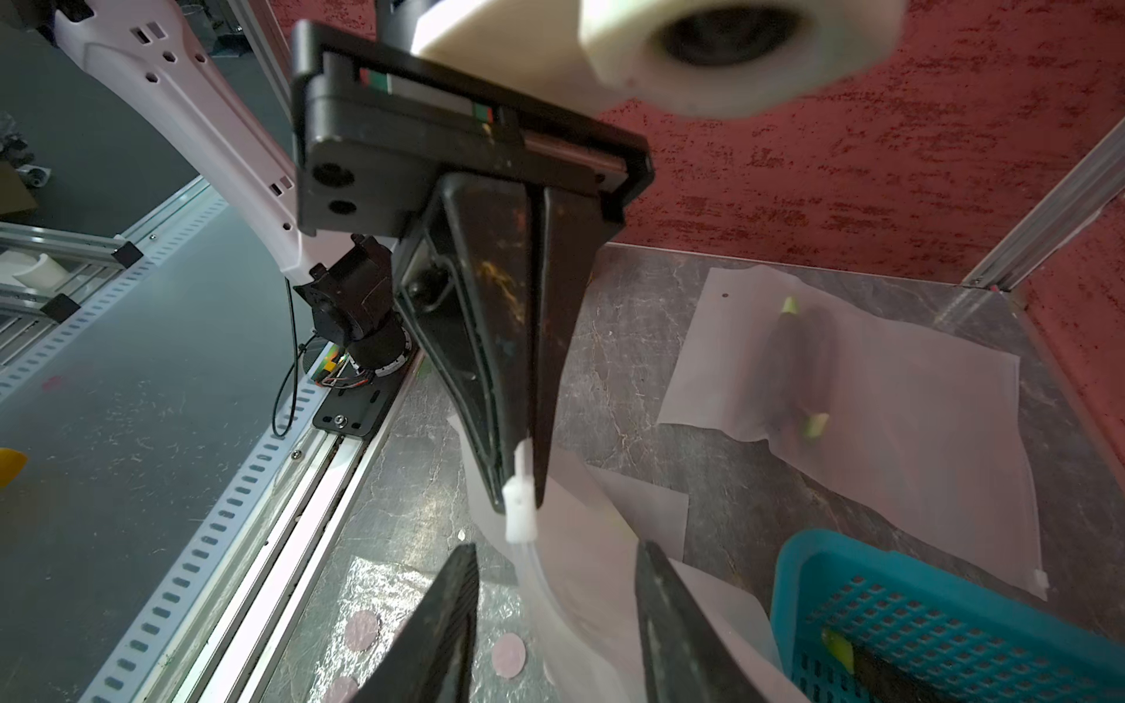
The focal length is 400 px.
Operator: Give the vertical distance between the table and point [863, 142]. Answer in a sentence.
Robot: It's 13.4 cm up.
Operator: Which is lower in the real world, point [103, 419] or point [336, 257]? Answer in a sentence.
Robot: Point [103, 419] is lower.
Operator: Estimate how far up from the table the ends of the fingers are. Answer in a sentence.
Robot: I'd estimate 27.7 cm.
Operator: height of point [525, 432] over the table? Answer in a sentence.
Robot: Its height is 29.2 cm.
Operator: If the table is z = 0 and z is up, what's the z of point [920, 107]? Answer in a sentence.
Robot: Its height is 17.4 cm.
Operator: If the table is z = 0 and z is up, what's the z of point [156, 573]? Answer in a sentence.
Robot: Its height is 0.0 cm.
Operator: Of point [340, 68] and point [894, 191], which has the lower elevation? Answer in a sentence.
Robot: It's point [894, 191].
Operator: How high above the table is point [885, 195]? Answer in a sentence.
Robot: Its height is 7.3 cm.
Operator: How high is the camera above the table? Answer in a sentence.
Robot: It's 38.3 cm up.
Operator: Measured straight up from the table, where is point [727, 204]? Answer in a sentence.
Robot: Its height is 3.9 cm.
